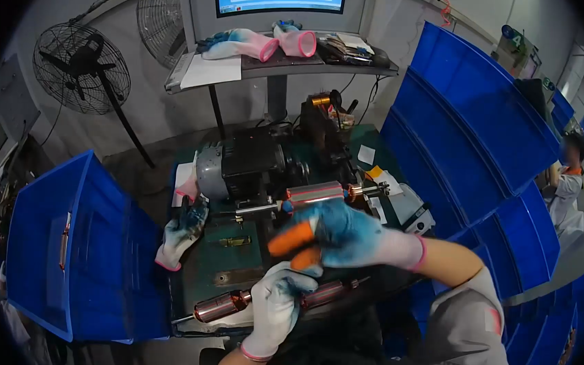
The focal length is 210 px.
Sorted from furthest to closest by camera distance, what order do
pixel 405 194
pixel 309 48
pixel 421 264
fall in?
pixel 405 194 > pixel 309 48 > pixel 421 264

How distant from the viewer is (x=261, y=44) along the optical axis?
323 mm

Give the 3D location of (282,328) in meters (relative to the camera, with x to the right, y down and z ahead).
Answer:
(-0.012, 0.167, 0.199)

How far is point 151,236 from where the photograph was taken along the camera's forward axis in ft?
1.51

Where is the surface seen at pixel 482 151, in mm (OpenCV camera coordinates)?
(428, -73, 326)

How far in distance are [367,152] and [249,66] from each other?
0.45 meters

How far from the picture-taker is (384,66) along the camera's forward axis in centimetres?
39.6

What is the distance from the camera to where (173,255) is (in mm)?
395

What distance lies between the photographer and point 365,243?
0.646 feet

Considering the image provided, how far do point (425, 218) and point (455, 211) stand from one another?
8.8 cm

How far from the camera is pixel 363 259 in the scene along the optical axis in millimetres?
198

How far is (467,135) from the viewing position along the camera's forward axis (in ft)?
1.19

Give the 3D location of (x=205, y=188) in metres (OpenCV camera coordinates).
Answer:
(-0.182, 0.011, 0.416)

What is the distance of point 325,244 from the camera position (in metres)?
0.20

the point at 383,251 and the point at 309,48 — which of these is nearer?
the point at 383,251

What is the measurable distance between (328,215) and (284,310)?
0.11 meters

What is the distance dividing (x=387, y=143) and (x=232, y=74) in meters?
0.54

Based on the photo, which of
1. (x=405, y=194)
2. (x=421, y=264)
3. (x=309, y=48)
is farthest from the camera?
(x=405, y=194)

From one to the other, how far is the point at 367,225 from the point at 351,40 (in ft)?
1.27

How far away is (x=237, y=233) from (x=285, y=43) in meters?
0.40

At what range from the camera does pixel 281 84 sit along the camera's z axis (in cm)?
57.9
